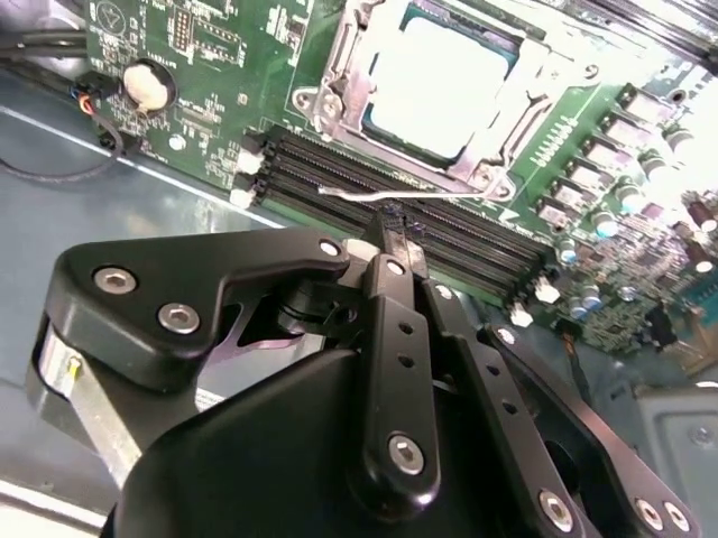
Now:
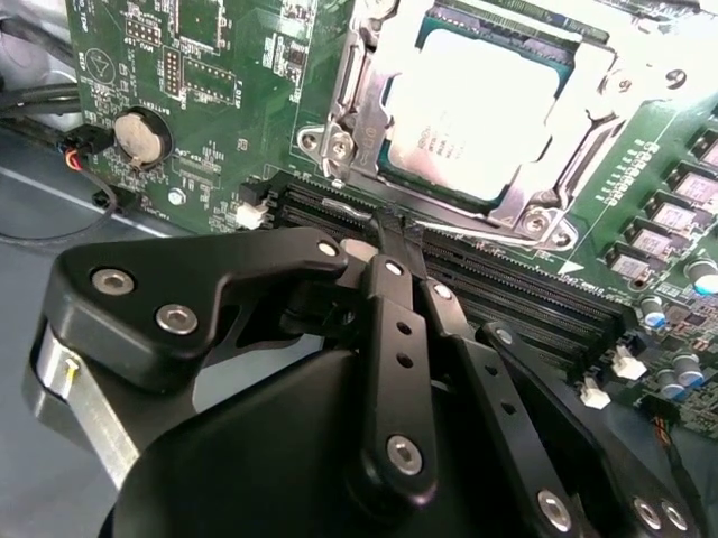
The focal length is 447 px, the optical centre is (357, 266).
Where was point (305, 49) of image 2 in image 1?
[305, 22]
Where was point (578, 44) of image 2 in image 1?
[523, 39]
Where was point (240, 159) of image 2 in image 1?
[239, 112]
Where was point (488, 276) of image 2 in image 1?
[444, 220]
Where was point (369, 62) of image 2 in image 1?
[360, 38]
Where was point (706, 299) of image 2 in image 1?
[605, 242]
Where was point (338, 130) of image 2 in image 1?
[329, 93]
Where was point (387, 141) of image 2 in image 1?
[371, 105]
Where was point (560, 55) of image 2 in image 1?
[509, 46]
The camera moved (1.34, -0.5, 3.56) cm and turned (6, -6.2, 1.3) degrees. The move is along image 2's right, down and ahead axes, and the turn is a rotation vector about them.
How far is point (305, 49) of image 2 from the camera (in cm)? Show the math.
Same point in image 1: (305, 22)
Lens distortion: small
Without the rotation = (305, 22) rotated by (-6, 6.2, -1.3) degrees = (350, 82)
Parallax in x = 350 - 305 = 45 px
Pixels from centre = 350 - 357 = -7 px
Depth = (focal length * move right - pixels from centre * move ahead) / parallax = (447 * 1.34 - (-7) * 3.56) / 45 = (598.98 - (-24.92)) / 45 = 623.9 / 45 = 13.9 cm
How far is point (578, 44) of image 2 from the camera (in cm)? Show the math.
Same point in image 1: (523, 39)
Lens distortion: small
Without the rotation = (523, 39) rotated by (-6, 6.2, -1.3) degrees = (566, 82)
Parallax in y = 82 - 44 = 38 px
Pixels from centre = 82 - 266 = -184 px
Depth = (focal length * move down - pixels from centre * move ahead) / parallax = (447 * (-0.5) - (-184) * 3.56) / 38 = (-223.5 - (-655.04)) / 38 = 431.54 / 38 = 11.4 cm
